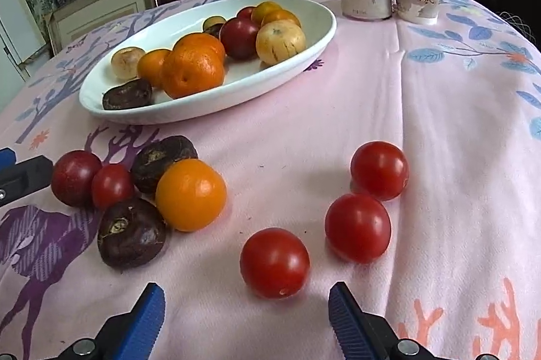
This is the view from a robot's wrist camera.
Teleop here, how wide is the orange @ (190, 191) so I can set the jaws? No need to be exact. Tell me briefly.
3 centimeters or so.
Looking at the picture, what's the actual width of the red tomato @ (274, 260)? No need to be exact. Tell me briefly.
It measures about 3 centimeters.
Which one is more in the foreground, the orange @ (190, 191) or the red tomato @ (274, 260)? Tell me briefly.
The red tomato is nearer.
